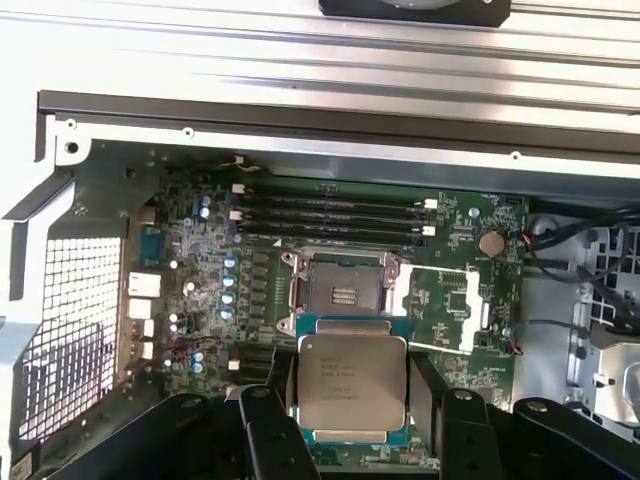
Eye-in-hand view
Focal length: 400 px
Prompt: Tell me the distance between the camera and point (x=111, y=158). In m, please. No need to be exact.
Response: ~0.20 meters

Prompt: Judging from the image, how far is point (x=579, y=317) from point (x=111, y=158), in m? No need to be exact.
Response: ~0.37 meters

Prompt: Point (x=554, y=150) — depth, in m? No need to be exact.
Response: ~0.17 meters

Prompt: Give the depth of point (x=234, y=223) relative to the camera. In m, please. No need to be exact.
Response: ~0.31 meters

Prompt: I need the actual distance from point (x=554, y=150) to point (x=384, y=383), not the on-screen one. In m, please. No need to be exact.
Response: ~0.12 meters

Prompt: How far away does point (x=384, y=383) sit from the point where this was shot, in m? No need to be exact.
Response: ~0.16 meters

